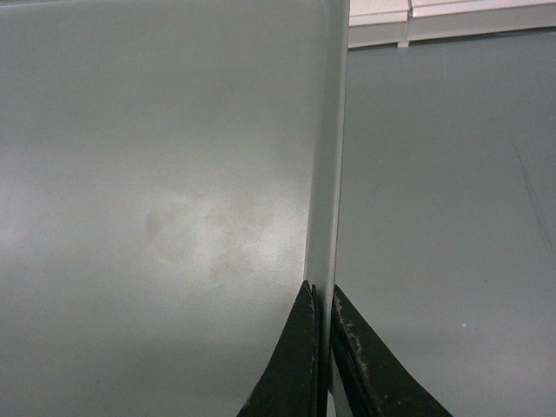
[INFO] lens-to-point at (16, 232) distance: 13.0 cm
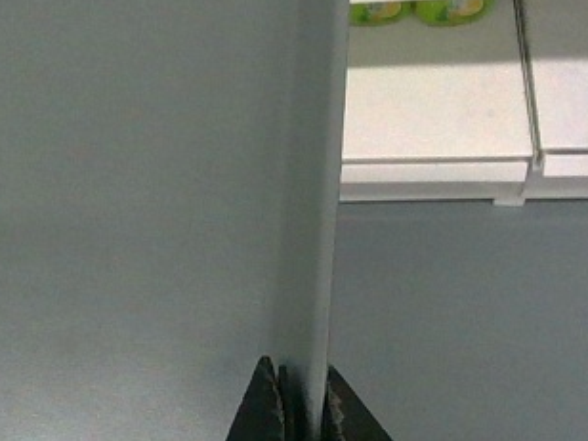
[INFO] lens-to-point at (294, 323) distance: 10.1 cm
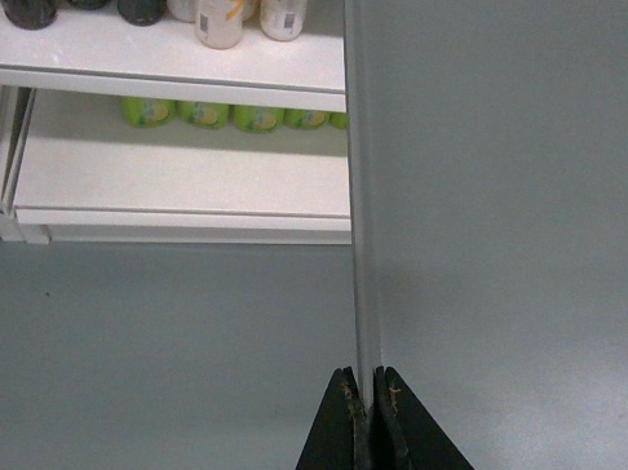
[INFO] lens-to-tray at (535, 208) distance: 12.9 cm
